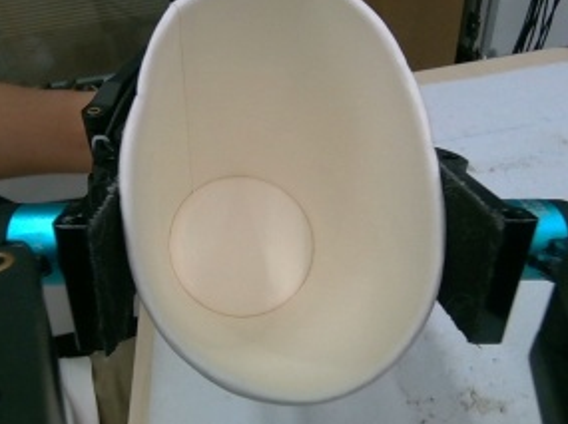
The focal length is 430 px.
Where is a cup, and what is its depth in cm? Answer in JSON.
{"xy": [278, 208], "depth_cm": 15.4}
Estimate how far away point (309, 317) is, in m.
0.12
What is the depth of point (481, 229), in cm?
8.2
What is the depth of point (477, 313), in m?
0.08
